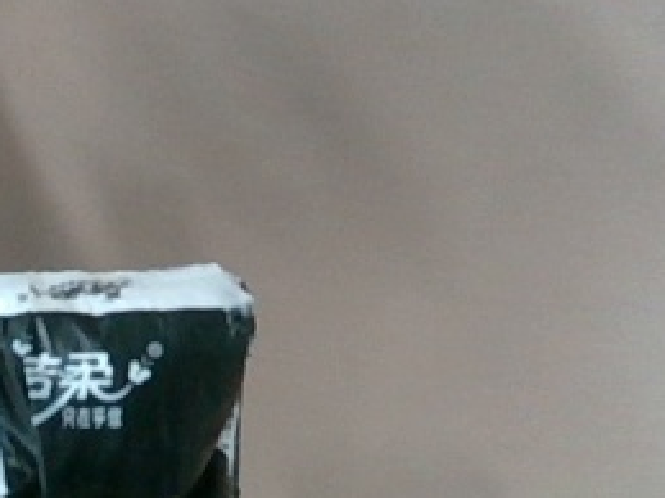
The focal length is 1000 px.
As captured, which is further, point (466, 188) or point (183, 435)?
point (466, 188)

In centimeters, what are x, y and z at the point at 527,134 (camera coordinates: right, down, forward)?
(4.8, -2.9, 25.7)

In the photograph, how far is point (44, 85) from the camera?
0.284m

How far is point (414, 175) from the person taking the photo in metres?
0.263

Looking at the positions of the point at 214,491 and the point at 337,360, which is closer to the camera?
the point at 214,491

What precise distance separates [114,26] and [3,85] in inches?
1.57

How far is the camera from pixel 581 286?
0.257 metres

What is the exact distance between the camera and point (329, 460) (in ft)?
0.894

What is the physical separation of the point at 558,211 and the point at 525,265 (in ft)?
0.052

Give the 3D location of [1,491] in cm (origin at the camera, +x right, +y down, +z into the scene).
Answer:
(-4.6, 3.4, 13.7)

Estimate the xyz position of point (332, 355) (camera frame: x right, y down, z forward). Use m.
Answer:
(-0.001, 0.028, 0.271)

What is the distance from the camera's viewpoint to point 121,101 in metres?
0.279

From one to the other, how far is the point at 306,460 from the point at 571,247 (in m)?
0.088

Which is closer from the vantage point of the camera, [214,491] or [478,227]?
[214,491]

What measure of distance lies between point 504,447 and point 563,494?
0.017 m

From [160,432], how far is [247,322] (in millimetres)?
19

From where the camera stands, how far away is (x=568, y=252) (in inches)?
10.11

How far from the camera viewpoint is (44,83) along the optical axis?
28.4cm

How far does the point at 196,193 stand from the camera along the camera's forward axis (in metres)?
0.276

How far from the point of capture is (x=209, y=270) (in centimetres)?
14.6

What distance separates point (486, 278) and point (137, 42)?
0.116 m
